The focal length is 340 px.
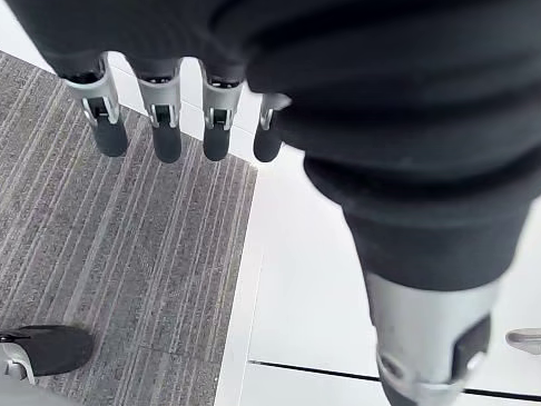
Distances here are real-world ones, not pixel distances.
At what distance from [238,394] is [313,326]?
8.50 inches

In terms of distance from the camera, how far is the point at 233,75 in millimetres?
131

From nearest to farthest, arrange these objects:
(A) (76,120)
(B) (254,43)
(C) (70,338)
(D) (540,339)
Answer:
(B) (254,43), (D) (540,339), (C) (70,338), (A) (76,120)

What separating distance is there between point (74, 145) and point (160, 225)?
21.7cm

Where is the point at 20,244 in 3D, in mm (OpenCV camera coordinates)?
(-401, 66, 520)

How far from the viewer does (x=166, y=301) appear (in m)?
0.607

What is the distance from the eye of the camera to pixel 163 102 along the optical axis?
15.2cm

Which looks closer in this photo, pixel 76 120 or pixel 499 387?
pixel 499 387

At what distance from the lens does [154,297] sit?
23.59 inches

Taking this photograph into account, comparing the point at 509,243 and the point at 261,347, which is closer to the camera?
the point at 509,243

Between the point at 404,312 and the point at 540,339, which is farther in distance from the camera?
the point at 540,339

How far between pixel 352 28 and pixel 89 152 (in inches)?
26.29

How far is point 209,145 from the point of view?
0.611ft

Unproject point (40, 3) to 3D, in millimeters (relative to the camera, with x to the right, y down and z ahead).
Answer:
(-47, -41, 65)

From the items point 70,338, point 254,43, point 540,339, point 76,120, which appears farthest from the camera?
point 76,120

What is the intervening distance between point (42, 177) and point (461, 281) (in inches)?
25.95

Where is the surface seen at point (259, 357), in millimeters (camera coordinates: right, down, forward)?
(-19, 245, 543)

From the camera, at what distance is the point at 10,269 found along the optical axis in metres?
0.504

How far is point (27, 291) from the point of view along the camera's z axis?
50.8 cm

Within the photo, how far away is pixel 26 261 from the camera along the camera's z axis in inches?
20.35

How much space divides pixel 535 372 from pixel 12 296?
624mm

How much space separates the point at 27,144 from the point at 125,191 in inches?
7.10

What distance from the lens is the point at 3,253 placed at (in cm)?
50.5
